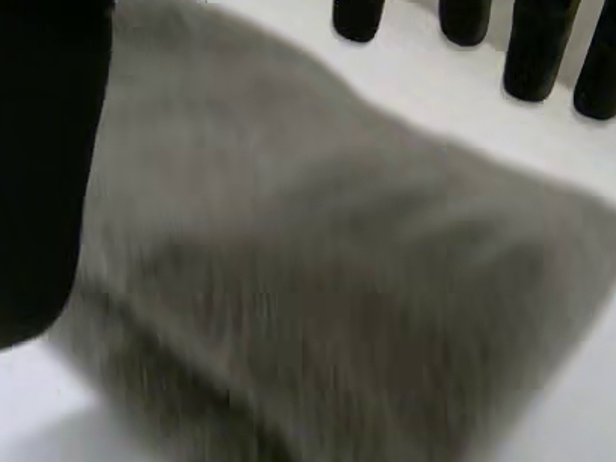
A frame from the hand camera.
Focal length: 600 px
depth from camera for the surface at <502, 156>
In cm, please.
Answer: In this image, the depth of the surface at <502, 156> is roughly 51cm.
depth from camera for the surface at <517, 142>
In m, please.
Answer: Along the camera's viewing axis, the surface at <517, 142> is 0.53m out.
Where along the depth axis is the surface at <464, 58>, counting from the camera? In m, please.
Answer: The distance between the lens and the surface at <464, 58> is 0.63m.
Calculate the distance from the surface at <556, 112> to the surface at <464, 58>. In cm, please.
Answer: The vector from the surface at <556, 112> to the surface at <464, 58> has a length of 12cm.
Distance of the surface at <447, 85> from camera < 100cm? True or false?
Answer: True
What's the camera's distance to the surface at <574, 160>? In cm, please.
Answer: In camera coordinates, the surface at <574, 160> has a depth of 52cm.
